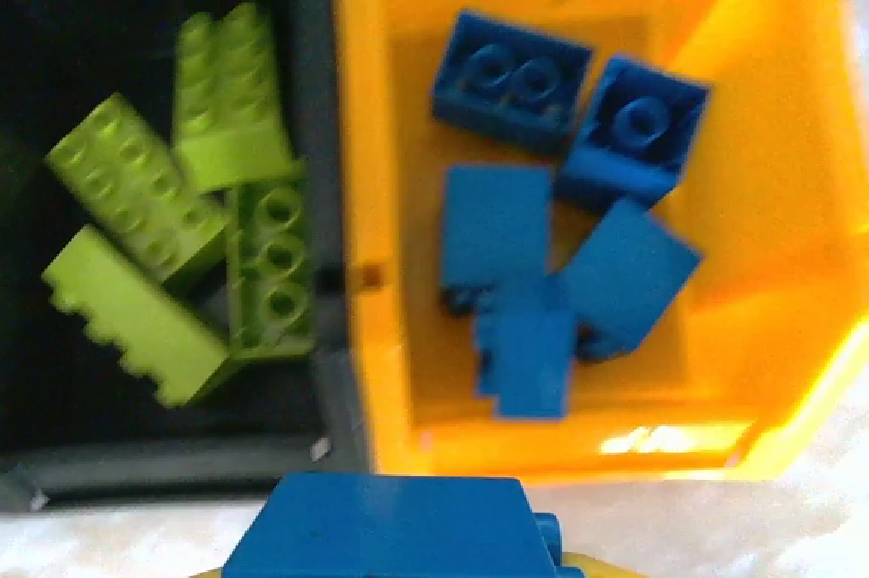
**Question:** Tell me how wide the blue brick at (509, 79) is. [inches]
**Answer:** 1.8 in

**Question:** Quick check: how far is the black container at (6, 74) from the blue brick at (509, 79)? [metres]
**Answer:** 0.164 m

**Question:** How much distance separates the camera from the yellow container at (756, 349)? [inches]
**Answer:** 6.6 in

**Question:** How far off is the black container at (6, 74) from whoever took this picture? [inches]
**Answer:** 7.4 in

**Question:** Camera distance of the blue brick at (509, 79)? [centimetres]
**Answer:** 19.7 cm

